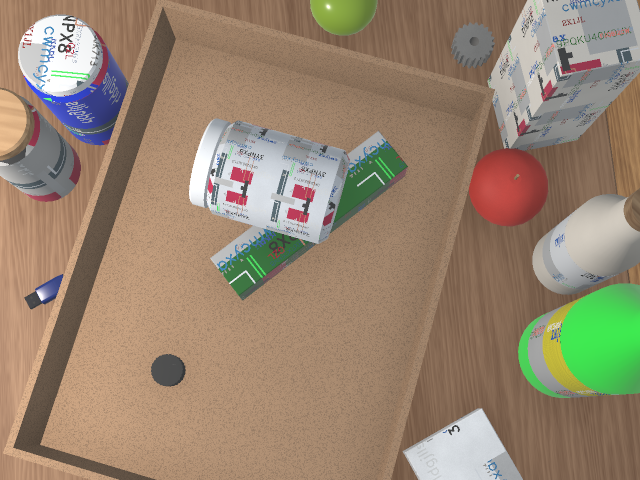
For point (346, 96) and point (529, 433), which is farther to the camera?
point (346, 96)

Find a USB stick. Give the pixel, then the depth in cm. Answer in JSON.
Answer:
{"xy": [44, 292], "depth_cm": 83.2}

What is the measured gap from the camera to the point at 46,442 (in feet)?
2.675

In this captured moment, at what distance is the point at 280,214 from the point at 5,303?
0.278 metres

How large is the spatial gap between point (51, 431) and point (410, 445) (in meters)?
0.312

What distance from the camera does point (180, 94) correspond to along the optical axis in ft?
2.861

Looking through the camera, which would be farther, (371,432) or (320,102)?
(320,102)

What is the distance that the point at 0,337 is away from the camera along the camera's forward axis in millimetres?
835

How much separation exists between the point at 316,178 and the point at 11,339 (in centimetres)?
31.9

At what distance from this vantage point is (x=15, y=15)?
890 millimetres

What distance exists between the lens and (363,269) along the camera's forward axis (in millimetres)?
842

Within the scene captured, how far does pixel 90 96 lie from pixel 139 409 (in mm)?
273

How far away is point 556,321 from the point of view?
2.328ft

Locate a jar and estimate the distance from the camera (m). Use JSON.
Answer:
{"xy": [269, 179], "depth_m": 0.737}

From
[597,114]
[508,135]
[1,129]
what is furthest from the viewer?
[508,135]

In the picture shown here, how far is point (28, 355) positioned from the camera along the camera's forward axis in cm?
83.2

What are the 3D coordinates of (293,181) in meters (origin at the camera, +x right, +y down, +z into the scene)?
(-0.021, -0.046, 0.736)

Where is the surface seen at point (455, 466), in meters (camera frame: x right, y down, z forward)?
(0.113, 0.190, 0.787)

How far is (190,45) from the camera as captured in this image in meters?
0.881
